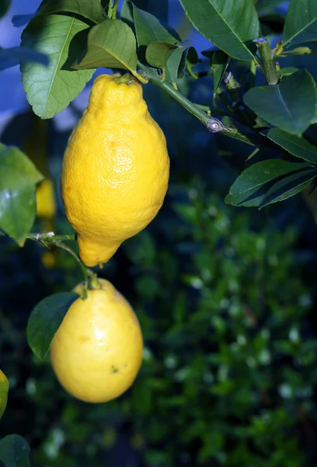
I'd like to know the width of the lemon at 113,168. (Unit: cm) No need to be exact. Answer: approximately 6 centimetres
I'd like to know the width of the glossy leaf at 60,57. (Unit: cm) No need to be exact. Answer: approximately 4 centimetres
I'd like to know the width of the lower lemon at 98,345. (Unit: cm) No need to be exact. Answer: approximately 6 centimetres
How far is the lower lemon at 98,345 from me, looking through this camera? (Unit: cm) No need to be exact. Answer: approximately 57 centimetres
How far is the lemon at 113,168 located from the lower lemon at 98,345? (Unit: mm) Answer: approximately 147 millimetres
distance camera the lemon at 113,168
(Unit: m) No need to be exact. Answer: approximately 0.48 metres
